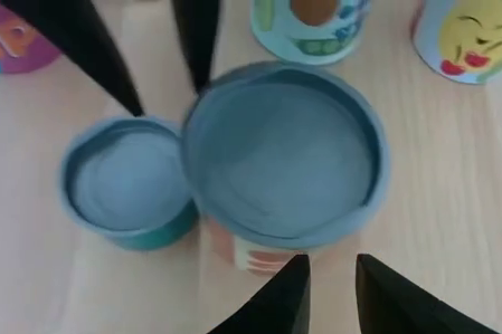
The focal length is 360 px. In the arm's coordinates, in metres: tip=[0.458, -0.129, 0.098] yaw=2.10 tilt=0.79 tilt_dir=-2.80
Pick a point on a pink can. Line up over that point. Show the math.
Pink can: at (5, 46)
Going straight down, the gripper lands at: (301, 296)
Gap right in the picture ≈ -0.162 m
Gap up in the picture ≈ 0.134 m
Picture right, in the arm's axes = (cos(yaw), sin(yaw)) = (cos(2.10), sin(2.10)) = (-0.505, 0.863)
Picture up, in the arm's axes = (-sin(yaw), cos(yaw)) = (-0.863, -0.505)
Move = gap right × picture right + gap up × picture up = -0.162 × (-0.505, 0.863) + 0.134 × (-0.863, -0.505) = (-0.034, -0.207) m
Target = tip + move = (0.458, -0.129) + (-0.034, -0.207) = (0.424, -0.336) m
Length of the move = √((-0.034)² + (-0.207)²) = 0.210 m
Lined up already (within 0.02 m)? 0.210 ≥ 0.02, so no
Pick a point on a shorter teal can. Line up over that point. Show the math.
Shorter teal can: at (126, 197)
Going straight down, the gripper lands at: (301, 296)
Gap right in the picture ≈ -0.083 m
Gap up in the picture ≈ 0.048 m
Picture right, in the arm's axes = (cos(yaw), sin(yaw)) = (cos(2.10), sin(2.10)) = (-0.505, 0.863)
Picture up, in the arm's axes = (-sin(yaw), cos(yaw)) = (-0.863, -0.505)
Move = gap right × picture right + gap up × picture up = -0.083 × (-0.505, 0.863) + 0.048 × (-0.863, -0.505) = (0.000, -0.096) m
Target = tip + move = (0.458, -0.129) + (0.000, -0.096) = (0.458, -0.225) m
Length of the move = √(0.000² + (-0.096)²) = 0.096 m
Lined up already (within 0.02 m)? 0.096 ≥ 0.02, so no
